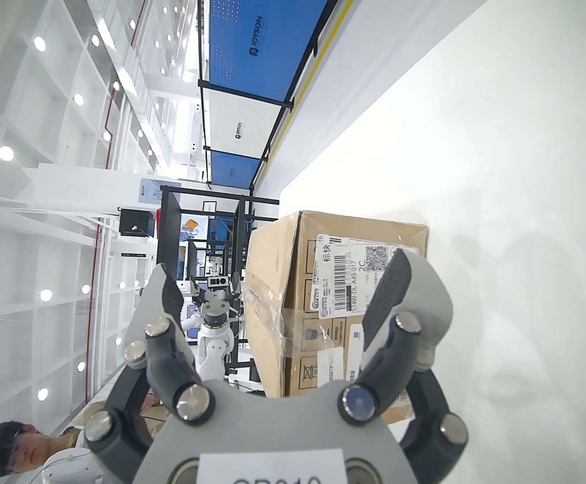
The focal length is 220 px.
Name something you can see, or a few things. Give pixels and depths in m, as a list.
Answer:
- white printed label (352, 269): 0.220 m

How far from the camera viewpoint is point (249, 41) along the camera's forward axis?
6.017 ft

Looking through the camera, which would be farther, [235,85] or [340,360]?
[235,85]

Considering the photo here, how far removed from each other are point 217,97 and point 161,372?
9.357ft

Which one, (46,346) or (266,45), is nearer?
(266,45)

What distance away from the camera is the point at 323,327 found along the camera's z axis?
21.1cm

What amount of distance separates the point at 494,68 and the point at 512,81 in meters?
0.027

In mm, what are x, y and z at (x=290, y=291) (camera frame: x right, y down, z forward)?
(2, 47, 214)

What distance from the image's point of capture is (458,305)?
22.4cm

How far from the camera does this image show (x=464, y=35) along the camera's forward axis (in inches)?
8.40

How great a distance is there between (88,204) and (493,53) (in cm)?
488.9

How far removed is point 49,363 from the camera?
4.177 metres

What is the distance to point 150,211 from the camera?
3.726m

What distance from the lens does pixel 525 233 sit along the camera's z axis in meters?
0.170

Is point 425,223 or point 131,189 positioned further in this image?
point 131,189

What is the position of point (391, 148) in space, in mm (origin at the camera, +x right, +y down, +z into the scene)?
(154, -140, 326)

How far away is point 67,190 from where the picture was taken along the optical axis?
11.325ft

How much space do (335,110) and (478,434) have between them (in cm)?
185.8
